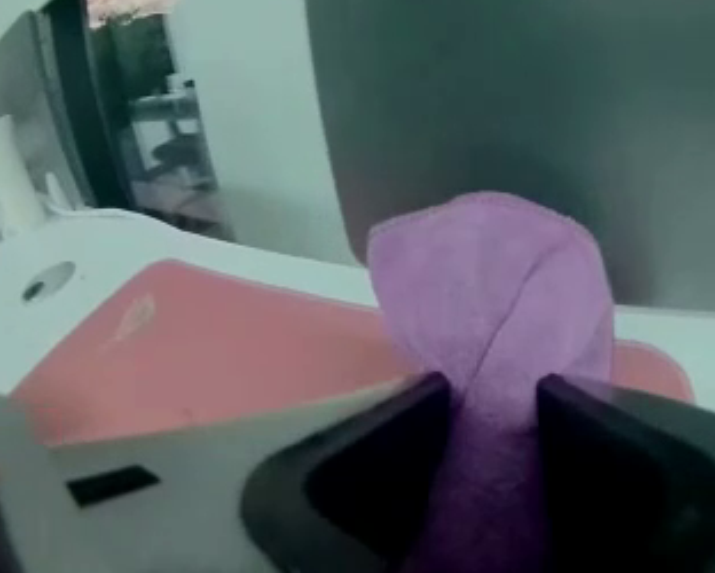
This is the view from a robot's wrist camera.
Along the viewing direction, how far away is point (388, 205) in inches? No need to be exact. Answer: 7
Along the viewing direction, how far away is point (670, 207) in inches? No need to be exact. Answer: 4
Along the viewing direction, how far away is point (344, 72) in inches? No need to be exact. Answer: 6
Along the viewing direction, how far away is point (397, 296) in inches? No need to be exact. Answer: 5
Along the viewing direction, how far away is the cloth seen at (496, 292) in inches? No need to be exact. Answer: 4
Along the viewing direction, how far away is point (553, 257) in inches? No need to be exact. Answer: 4
